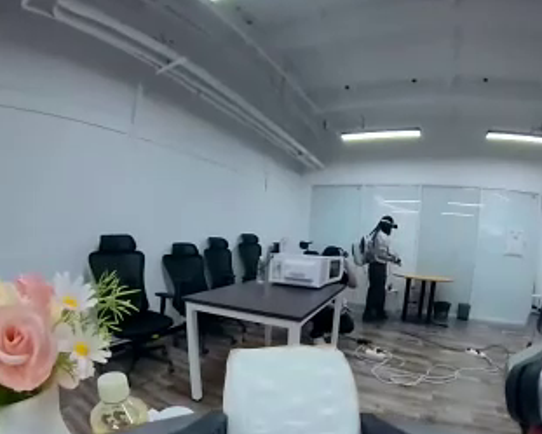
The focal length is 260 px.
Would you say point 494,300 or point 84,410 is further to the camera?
point 494,300

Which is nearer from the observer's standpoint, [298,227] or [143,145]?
[143,145]

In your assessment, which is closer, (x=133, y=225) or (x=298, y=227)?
(x=133, y=225)

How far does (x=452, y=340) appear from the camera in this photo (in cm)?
260.4

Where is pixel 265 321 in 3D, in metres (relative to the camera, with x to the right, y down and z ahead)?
(-0.033, 0.541, 1.294)

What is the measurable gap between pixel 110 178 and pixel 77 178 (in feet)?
1.002

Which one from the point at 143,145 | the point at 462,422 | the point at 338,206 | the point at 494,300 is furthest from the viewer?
the point at 338,206

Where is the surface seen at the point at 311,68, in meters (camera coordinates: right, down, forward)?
(0.539, -2.177, 3.756)

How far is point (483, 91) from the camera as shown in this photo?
3.086 metres

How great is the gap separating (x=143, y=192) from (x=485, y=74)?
4.465m

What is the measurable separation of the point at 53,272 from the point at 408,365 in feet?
10.678

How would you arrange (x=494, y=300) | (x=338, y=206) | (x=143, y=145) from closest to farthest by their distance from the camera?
(x=143, y=145) < (x=494, y=300) < (x=338, y=206)

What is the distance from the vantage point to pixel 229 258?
3388mm

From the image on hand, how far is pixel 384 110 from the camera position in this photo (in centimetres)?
438.5

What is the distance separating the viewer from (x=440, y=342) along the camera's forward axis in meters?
2.568

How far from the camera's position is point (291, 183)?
505.3 cm

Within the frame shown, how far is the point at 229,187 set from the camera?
11.899ft

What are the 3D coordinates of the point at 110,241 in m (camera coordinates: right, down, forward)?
(-1.359, 0.151, 2.083)

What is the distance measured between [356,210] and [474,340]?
304.5 cm

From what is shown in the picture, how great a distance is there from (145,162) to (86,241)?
95.4 cm

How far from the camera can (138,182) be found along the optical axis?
8.222ft

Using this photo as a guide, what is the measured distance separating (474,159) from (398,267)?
2.368m

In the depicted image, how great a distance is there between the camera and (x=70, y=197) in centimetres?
195.5
